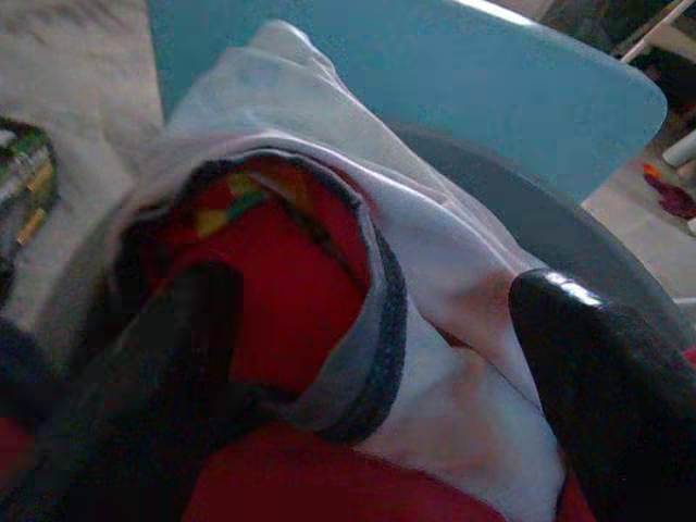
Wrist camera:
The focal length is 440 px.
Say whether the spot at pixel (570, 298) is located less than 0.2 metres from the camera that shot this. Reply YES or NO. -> YES
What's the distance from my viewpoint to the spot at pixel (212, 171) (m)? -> Around 0.104 metres
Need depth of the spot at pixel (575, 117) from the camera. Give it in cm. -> Around 33.7 centimetres
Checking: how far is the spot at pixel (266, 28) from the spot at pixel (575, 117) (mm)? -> Around 267 millimetres
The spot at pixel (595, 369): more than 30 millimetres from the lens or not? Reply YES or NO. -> YES
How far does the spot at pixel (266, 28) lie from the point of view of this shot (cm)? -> Around 17.1 centimetres
